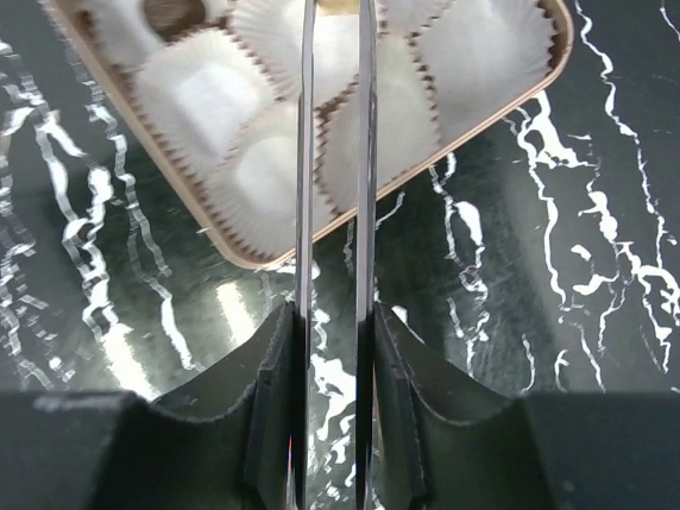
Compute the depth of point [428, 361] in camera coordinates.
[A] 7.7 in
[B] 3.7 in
B

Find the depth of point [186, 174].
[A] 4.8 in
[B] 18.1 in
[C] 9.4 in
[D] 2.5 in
C

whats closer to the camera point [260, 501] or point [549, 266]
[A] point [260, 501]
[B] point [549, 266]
A

